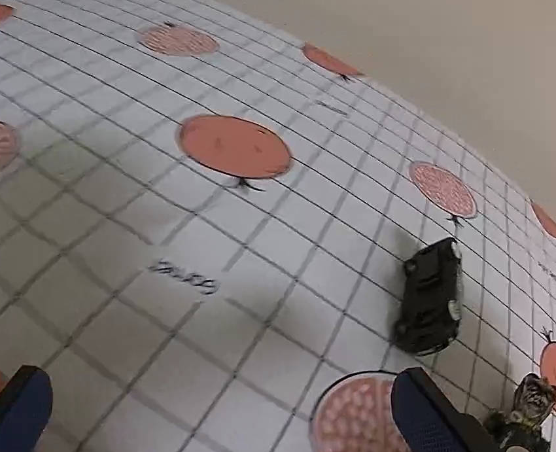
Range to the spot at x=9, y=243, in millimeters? The camera is 146 millimeters from the spot at x=9, y=243.
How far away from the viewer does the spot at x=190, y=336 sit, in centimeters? I'd say 15.4 centimeters.
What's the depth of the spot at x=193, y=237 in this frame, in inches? It's about 7.4 inches away.
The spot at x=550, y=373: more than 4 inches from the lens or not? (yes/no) yes
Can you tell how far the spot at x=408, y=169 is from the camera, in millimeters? About 306 millimeters.
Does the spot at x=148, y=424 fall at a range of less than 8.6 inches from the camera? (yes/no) yes
